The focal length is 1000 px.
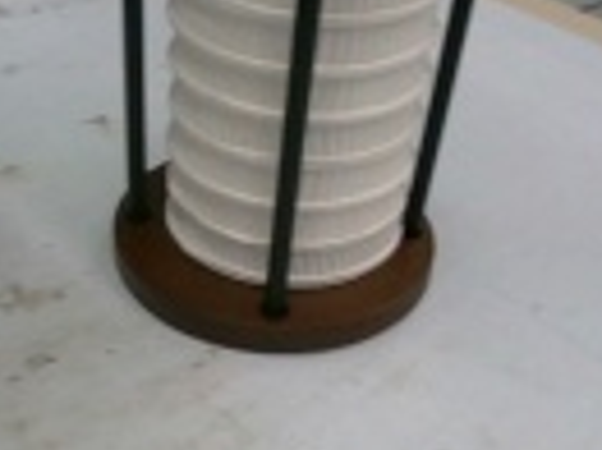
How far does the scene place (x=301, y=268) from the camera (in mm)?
302

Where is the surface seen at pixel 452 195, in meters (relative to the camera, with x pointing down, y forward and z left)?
(-0.010, 0.383, -0.056)

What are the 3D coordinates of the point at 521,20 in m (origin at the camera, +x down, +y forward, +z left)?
(-0.103, 0.531, -0.111)

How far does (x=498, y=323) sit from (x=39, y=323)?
0.144 meters

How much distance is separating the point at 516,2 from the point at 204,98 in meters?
0.314

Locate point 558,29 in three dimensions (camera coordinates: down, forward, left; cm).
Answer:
(-9.7, 52.4, -12.8)

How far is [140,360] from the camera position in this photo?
0.290 metres

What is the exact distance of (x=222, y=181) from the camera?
29.3cm

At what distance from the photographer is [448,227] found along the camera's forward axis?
36.4 centimetres

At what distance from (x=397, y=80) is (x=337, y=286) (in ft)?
0.217

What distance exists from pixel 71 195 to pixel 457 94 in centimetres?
18.4

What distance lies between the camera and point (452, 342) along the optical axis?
0.311 m

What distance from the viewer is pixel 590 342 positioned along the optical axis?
0.318 metres

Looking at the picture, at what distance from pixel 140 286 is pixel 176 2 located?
0.086m

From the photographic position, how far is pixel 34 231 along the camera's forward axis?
33.9 centimetres

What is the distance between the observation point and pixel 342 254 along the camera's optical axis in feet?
1.000

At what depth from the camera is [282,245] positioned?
281 millimetres
